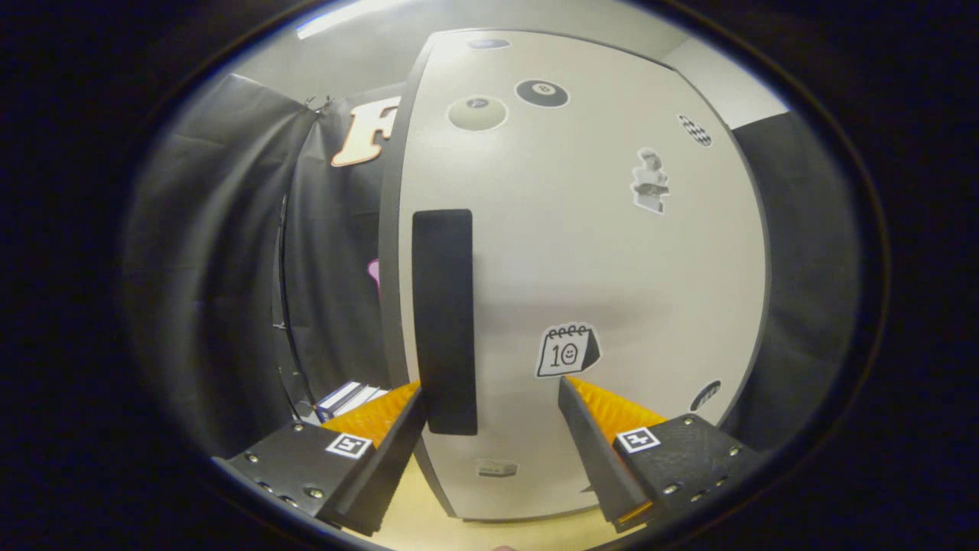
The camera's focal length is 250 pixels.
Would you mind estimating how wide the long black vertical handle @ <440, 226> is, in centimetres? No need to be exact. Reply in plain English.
The physical width of the long black vertical handle @ <440, 226> comes out to 3cm.

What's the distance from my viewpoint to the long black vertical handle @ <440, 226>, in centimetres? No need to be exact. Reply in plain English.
The long black vertical handle @ <440, 226> appears at a camera distance of 11cm.

